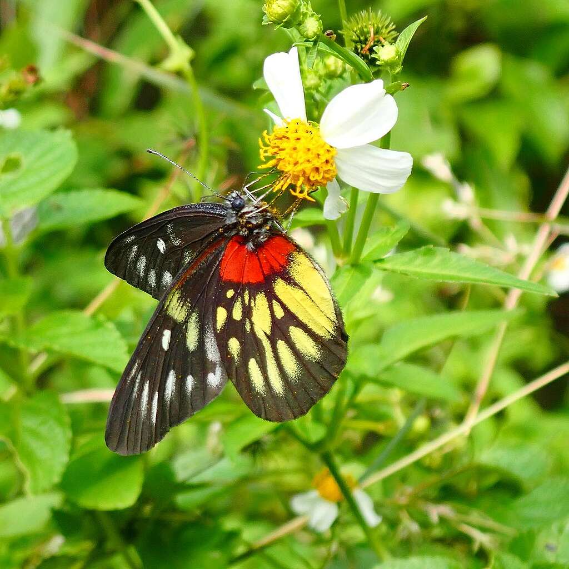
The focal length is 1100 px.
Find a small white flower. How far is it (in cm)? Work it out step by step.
Location: (331, 138)
Endpoints: (264, 78), (398, 189)
Size in pixels = √((398 - 264)² + (189 - 78)²) = 174 px
True size ≈ 2.9 cm
Depth = focal length × true size / size in pixels = 1100 × 2.9 / 174 = 18.3 cm
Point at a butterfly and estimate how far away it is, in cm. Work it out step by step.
Location: (223, 320)
Endpoints: (134, 452), (280, 224)
Size in pixels = √((280 - 134)² + (452 - 224)²) = 271 px
True size ≈ 4.8 cm
Depth = focal length × true size / size in pixels = 1100 × 4.8 / 271 = 19.5 cm
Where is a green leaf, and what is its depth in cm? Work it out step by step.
Location: (454, 270)
Endpoints: (377, 261), (554, 294)
Size in pixels = √((554 - 377)² + (294 - 261)²) = 180 px
True size ≈ 3.0 cm
Depth = focal length × true size / size in pixels = 1100 × 3.0 / 180 = 18.3 cm
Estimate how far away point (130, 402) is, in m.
0.193
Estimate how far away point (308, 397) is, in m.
0.189
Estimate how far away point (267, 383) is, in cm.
19.2
